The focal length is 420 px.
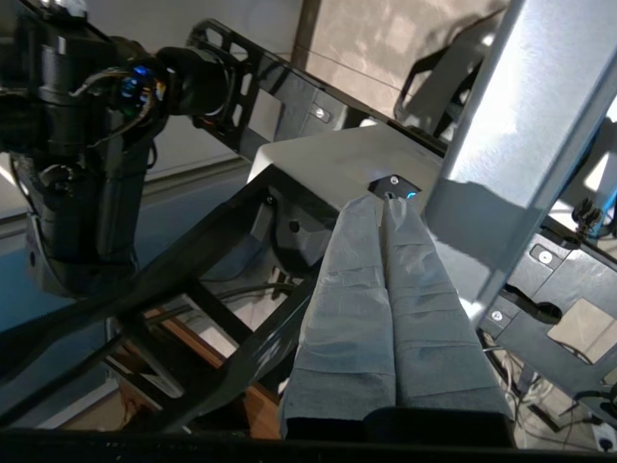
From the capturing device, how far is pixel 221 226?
281 mm

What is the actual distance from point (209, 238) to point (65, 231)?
1.079 feet

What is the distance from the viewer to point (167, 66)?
48.8cm

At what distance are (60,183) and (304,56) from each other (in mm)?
968

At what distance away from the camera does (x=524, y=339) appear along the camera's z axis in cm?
43.1

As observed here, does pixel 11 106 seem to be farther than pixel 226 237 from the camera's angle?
Yes

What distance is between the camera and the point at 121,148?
1.575 feet

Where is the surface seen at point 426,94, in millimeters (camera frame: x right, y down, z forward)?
(262, -304, 901)

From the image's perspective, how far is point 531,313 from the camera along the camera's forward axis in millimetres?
418

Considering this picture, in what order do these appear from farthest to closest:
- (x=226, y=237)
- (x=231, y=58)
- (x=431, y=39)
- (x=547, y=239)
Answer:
(x=431, y=39), (x=231, y=58), (x=547, y=239), (x=226, y=237)

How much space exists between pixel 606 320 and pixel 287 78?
448 millimetres

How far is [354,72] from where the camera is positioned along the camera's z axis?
1185 millimetres

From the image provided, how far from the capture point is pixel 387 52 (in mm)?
1101

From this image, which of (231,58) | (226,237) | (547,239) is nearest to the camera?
(226,237)

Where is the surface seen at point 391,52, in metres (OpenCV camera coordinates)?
(0.224, -0.482, 1.093)

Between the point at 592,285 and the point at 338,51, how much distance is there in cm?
101.0

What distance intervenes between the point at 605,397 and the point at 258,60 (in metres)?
0.550

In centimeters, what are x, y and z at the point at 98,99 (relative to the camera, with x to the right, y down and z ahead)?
(-22.0, -13.9, 44.6)

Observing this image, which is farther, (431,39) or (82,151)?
(431,39)

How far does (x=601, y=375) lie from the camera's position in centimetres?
39.8

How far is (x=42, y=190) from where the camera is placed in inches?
18.74

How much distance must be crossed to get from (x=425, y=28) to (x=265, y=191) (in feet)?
3.032

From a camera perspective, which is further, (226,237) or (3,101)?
(3,101)
